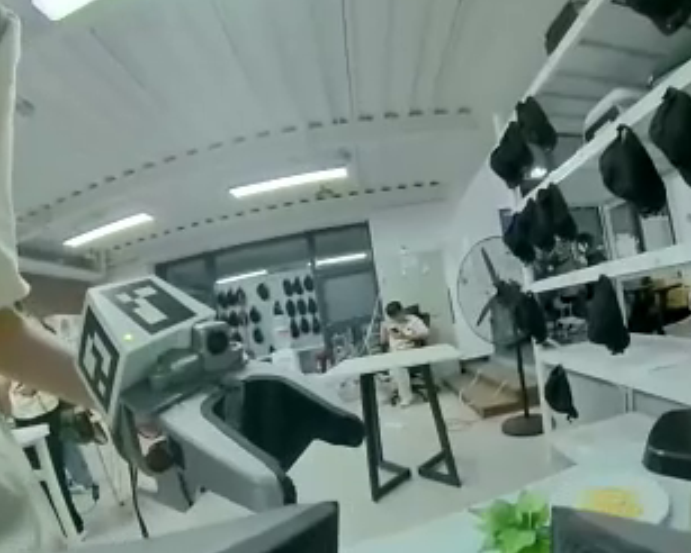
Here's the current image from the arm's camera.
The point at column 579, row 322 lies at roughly 4.4 meters from the camera.
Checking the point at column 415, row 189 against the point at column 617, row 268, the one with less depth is the point at column 617, row 268.
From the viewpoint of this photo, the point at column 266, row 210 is 5.2 meters away.
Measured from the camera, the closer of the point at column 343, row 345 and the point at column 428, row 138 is the point at column 428, row 138.
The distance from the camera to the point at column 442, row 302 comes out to 4.4 meters.
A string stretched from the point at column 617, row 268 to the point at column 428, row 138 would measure 2.9 meters.
